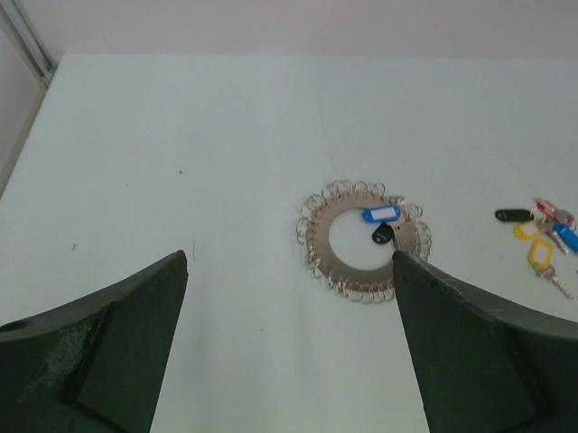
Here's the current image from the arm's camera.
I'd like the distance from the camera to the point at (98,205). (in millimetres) 427 mm
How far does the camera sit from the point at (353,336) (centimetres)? 37.0 cm
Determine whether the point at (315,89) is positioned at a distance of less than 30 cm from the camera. no
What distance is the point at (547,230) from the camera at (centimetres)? 45.4 cm
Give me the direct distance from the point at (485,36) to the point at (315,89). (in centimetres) 32.9 cm
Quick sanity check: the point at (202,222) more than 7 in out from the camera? yes
